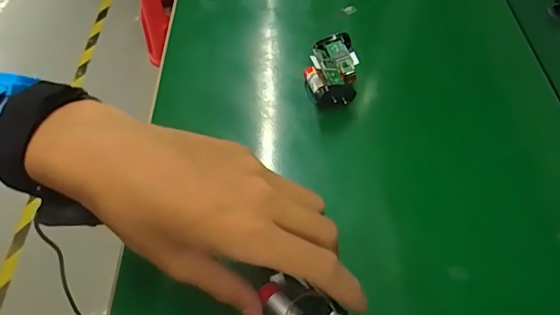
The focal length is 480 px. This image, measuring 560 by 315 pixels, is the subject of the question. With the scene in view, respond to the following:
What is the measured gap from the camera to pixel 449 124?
763 mm

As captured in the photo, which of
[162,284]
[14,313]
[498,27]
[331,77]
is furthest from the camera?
[14,313]

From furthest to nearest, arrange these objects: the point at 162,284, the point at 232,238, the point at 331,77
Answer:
the point at 331,77, the point at 162,284, the point at 232,238

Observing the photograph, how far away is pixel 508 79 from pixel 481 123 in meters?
0.075

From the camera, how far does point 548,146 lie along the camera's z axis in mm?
692

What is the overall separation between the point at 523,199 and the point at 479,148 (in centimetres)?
9.8

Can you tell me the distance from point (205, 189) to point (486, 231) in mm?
648

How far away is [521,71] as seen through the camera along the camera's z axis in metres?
0.685

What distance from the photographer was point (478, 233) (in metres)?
0.765

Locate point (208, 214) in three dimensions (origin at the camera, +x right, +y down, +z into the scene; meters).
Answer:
(-0.034, 0.027, 0.224)

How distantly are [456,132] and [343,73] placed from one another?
1.398ft

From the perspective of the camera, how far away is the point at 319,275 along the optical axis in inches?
9.35

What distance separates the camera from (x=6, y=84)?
0.254m

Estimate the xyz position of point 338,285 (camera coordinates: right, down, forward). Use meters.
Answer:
(0.030, 0.065, 0.243)

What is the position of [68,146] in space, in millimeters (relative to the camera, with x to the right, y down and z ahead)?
(-102, -5, 232)

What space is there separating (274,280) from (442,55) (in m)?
0.560

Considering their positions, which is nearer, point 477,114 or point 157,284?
point 157,284

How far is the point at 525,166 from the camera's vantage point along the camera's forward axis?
714 millimetres

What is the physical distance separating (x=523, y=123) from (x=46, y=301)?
1.110m

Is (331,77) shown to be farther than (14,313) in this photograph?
No

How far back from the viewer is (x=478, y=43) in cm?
69.9

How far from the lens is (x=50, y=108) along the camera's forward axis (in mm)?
249

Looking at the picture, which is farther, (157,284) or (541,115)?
(541,115)
